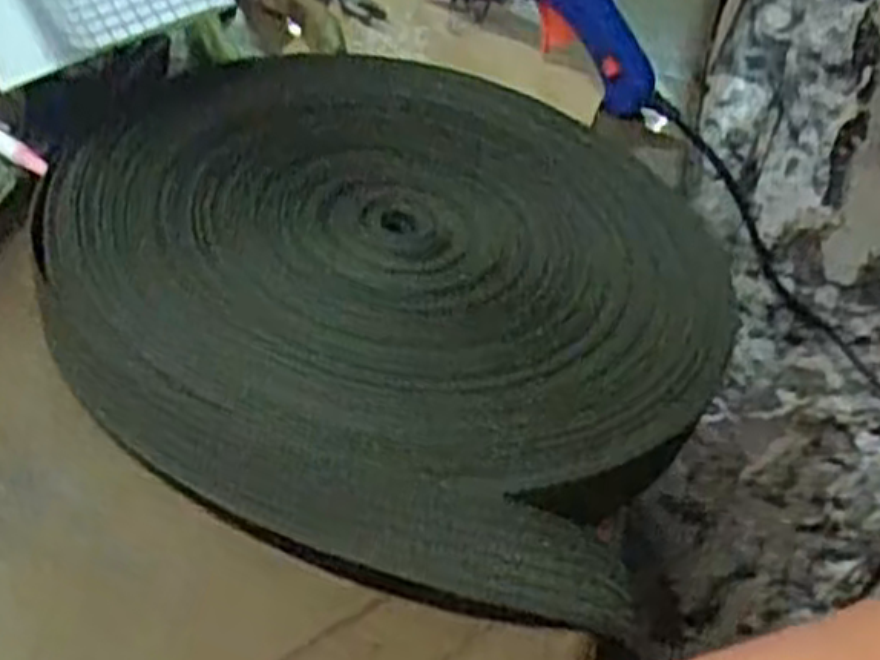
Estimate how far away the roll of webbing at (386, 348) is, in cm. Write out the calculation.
Edges: (36, 197), (705, 410)
Real size ≈ 26.6 cm
Size in the image = √((705 − 36)² + (410 − 197)²) = 702 px
Focal length ≈ 1150 px
Distance = focal length × real size ÷ size in the image = 1150 × 26.6 ÷ 702 = 43.6 cm
